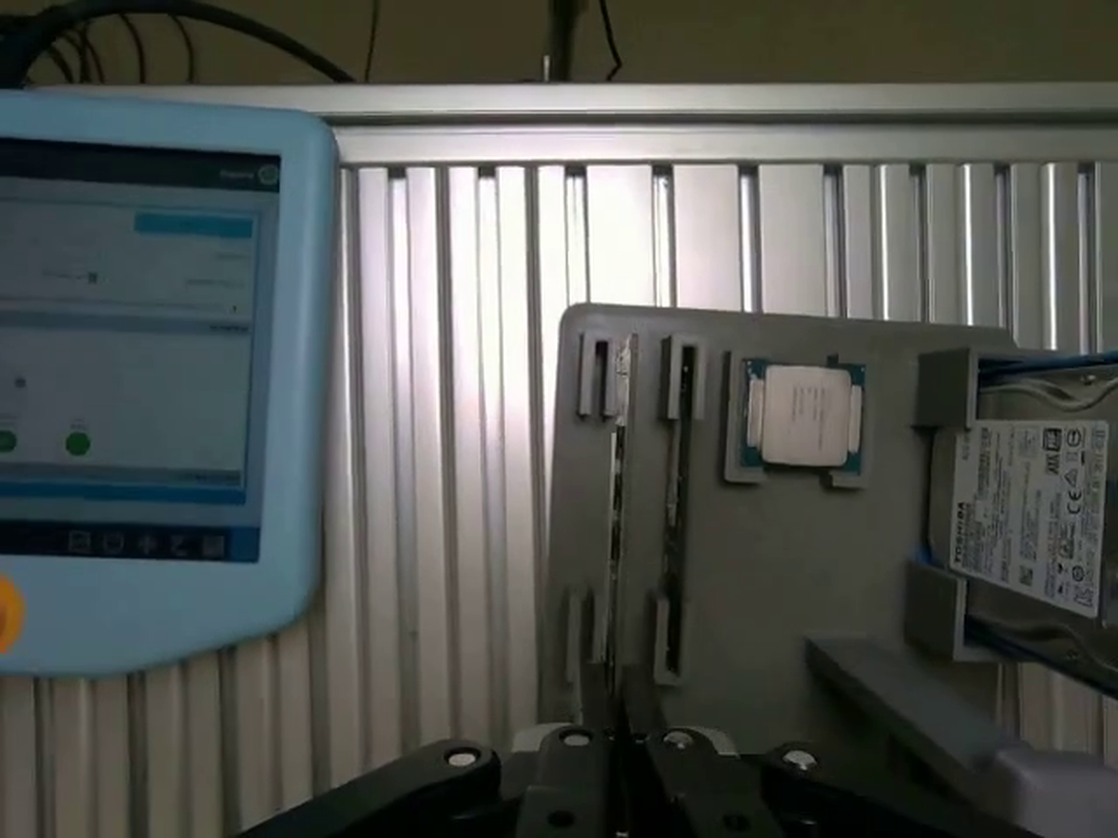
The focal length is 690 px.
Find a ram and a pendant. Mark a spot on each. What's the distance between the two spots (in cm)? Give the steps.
Ram: pixel (615, 578), depth ≈ 29.5 cm
Pendant: pixel (140, 386), depth ≈ 27.3 cm
Offset in the image plane ≈ 20.8 cm
Depth offset = 29.5 - 27.3 = 2.2 cm
Straight-line distance = √(offset in the image plane² + depth offset²) = √(20.8² + 2.2²) = 20.9 cm
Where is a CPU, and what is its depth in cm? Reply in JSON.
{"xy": [800, 414], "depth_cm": 29.4}
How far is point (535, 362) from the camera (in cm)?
31.1
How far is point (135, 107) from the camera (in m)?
0.271
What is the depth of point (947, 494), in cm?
29.0
